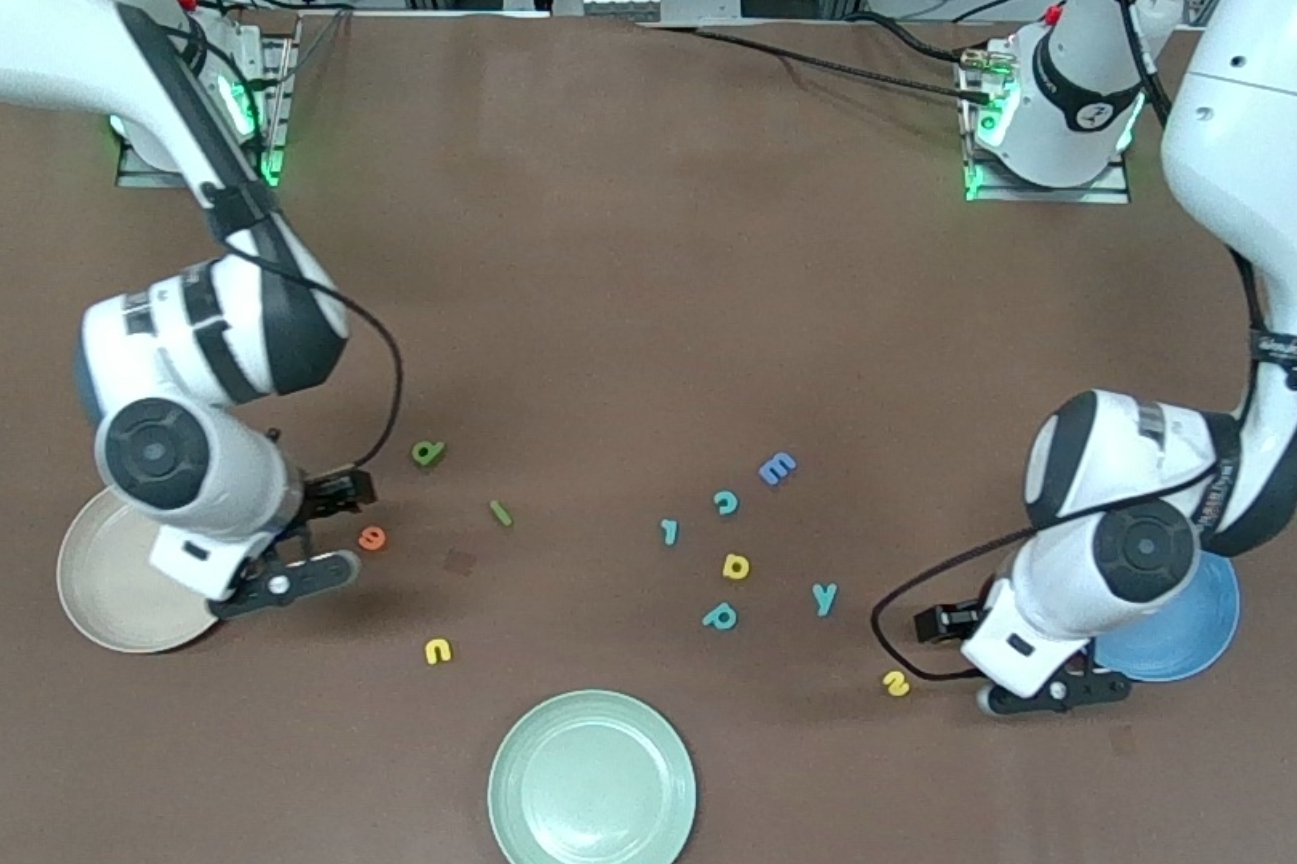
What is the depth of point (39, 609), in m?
1.09
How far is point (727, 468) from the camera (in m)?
1.15
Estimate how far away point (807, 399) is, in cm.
117.1
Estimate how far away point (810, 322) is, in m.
1.20
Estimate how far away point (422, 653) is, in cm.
107.9
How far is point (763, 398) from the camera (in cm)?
117.7
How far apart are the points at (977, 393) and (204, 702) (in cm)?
89.4
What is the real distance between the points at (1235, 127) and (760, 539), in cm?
58.8
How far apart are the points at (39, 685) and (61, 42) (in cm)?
67.8
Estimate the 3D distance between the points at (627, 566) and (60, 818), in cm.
61.3
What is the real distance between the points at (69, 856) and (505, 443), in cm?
59.8
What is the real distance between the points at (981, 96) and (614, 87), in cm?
44.9
